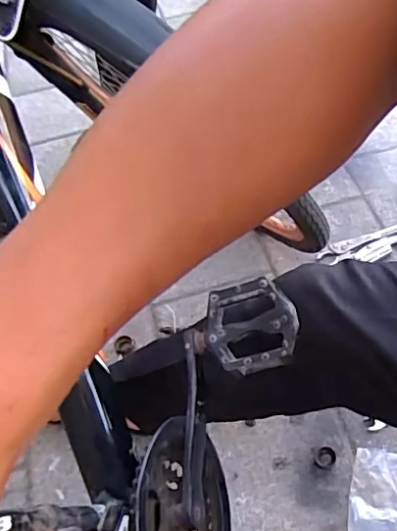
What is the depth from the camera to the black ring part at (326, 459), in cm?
85.6
